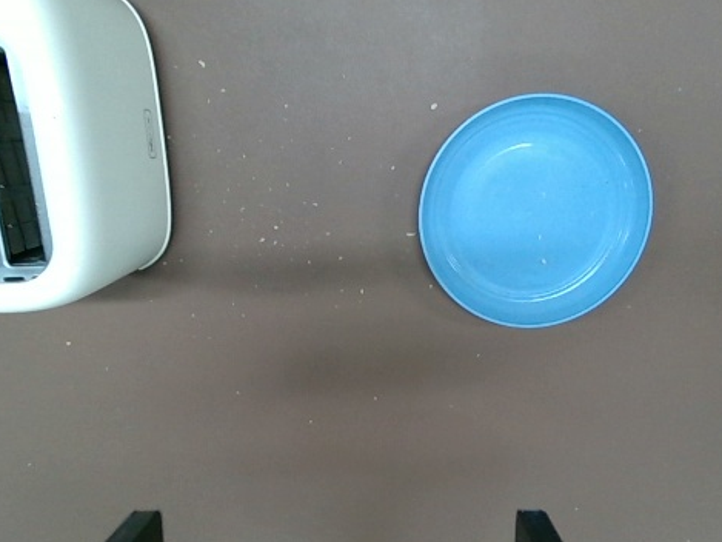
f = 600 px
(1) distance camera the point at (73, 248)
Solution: About 38.3 cm from the camera.
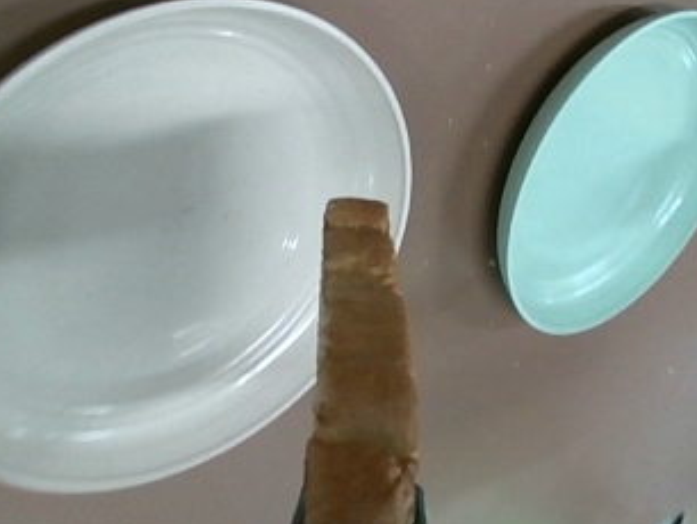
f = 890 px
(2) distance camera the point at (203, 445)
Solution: About 38.3 cm from the camera.
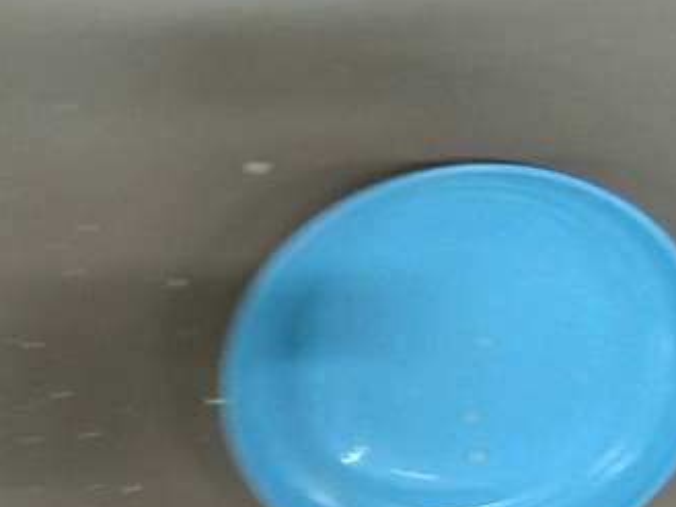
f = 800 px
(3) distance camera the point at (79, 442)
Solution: About 36.7 cm from the camera.
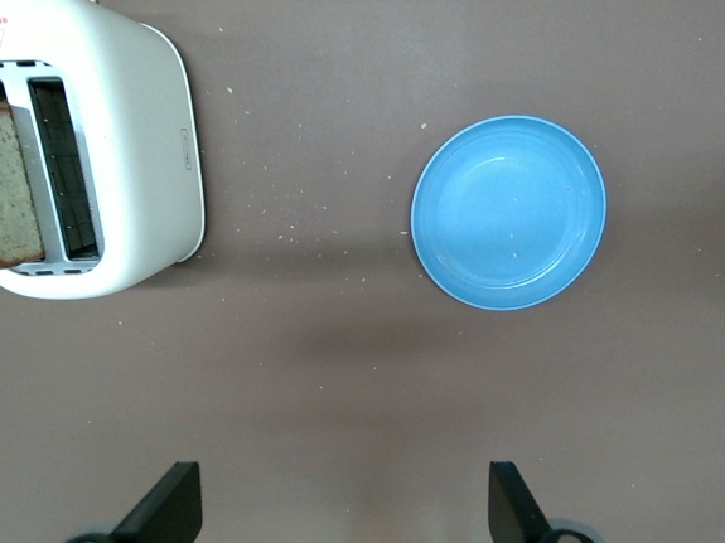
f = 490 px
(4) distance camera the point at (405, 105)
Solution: About 49.2 cm from the camera.
